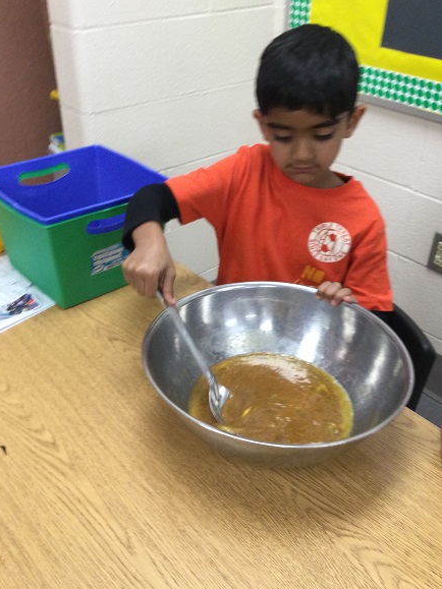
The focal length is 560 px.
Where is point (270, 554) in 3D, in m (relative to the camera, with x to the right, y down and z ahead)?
(0.05, 0.28, 0.59)

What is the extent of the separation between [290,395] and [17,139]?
1460 mm

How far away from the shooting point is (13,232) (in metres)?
0.99

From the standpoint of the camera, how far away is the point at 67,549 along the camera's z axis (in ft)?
1.94

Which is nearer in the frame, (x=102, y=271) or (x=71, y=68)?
(x=102, y=271)

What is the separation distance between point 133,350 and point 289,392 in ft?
0.85

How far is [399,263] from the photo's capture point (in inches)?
63.6

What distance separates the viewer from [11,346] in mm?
873

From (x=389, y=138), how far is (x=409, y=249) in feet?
1.03

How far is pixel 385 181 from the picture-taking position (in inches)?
61.5

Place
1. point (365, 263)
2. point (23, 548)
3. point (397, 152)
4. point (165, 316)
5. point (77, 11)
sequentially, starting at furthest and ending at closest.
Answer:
point (397, 152) > point (77, 11) > point (365, 263) > point (165, 316) > point (23, 548)

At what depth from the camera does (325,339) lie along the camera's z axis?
0.85m

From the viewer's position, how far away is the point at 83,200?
123 centimetres

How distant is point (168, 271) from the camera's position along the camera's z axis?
833mm

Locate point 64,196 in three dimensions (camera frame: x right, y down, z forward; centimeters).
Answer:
(-34, -21, 119)

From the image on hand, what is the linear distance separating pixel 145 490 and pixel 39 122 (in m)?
1.51

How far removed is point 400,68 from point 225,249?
71 cm

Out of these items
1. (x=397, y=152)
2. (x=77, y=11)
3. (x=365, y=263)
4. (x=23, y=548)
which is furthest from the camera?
(x=397, y=152)

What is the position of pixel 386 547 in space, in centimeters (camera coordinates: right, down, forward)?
(18, 27, 61)

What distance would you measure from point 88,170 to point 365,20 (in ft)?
2.62

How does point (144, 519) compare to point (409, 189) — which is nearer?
point (144, 519)

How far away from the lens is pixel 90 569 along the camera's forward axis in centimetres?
57

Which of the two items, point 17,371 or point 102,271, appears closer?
point 17,371
